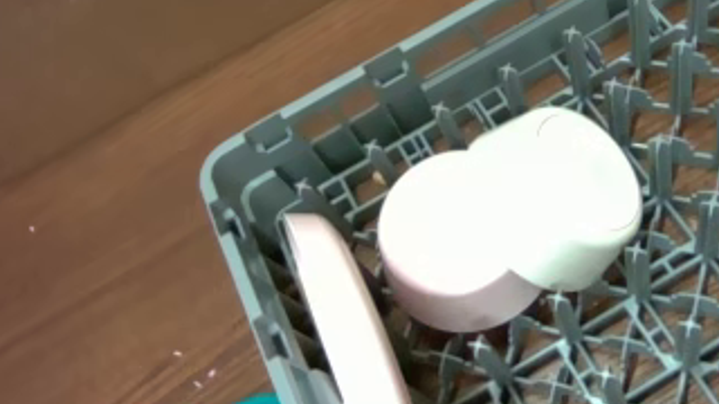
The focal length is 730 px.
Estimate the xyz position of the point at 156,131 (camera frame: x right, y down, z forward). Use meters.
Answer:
(-0.181, -0.065, 0.711)

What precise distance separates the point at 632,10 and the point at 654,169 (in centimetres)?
12.9

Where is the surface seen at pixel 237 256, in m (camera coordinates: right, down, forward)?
(-0.074, 0.035, 0.484)

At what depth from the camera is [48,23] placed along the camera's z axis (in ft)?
2.079

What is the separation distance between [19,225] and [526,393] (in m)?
0.489

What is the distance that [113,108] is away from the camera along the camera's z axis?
0.724m

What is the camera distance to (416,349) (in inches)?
19.88

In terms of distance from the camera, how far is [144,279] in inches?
25.06

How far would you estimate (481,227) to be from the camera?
0.432 meters

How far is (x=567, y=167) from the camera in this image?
419 mm

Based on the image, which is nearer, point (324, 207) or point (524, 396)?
point (524, 396)

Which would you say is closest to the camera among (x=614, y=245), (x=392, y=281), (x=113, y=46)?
(x=614, y=245)

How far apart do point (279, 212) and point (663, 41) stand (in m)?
0.325

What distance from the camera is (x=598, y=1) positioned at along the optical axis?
0.534 meters

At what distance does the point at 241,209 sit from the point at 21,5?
245 millimetres

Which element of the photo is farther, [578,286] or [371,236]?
[371,236]

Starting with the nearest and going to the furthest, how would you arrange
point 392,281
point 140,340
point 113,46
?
point 392,281 < point 140,340 < point 113,46

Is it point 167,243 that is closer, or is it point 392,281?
point 392,281

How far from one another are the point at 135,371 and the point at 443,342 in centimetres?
24.8

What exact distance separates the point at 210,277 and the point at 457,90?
0.247 m

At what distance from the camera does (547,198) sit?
410 mm

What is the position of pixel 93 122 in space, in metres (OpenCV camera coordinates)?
(-0.241, -0.074, 0.729)

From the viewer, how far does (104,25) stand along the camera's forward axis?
2.137ft
